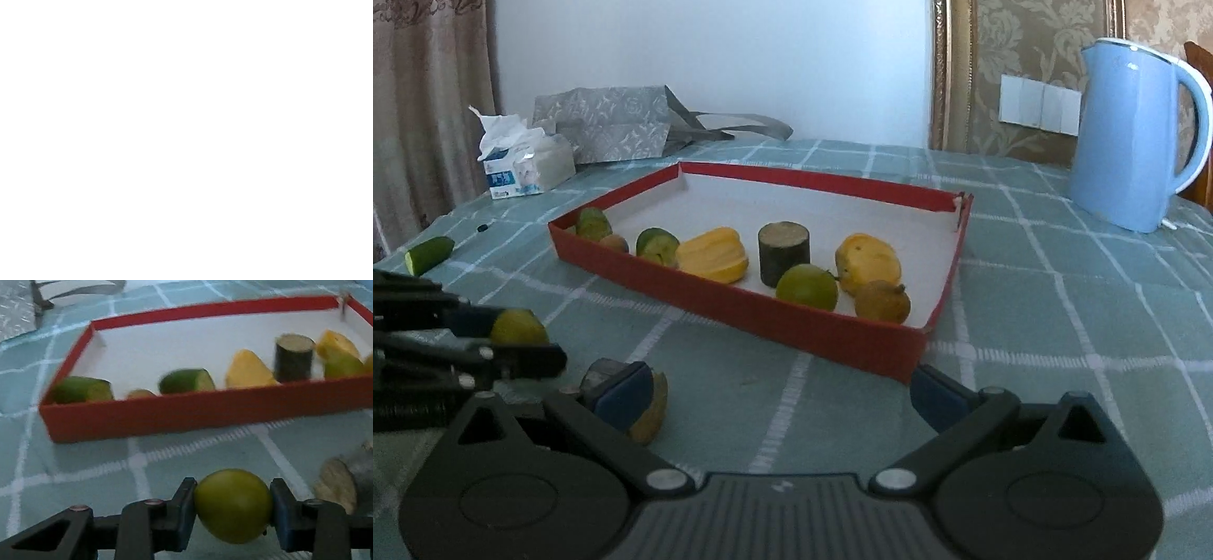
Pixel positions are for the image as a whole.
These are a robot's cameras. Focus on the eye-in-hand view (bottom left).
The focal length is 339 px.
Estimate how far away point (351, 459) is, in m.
0.164
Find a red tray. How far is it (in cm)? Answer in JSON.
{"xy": [237, 408], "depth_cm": 24.0}
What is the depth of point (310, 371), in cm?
29.3
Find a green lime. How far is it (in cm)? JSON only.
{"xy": [232, 505], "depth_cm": 12.7}
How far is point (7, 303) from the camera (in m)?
0.417
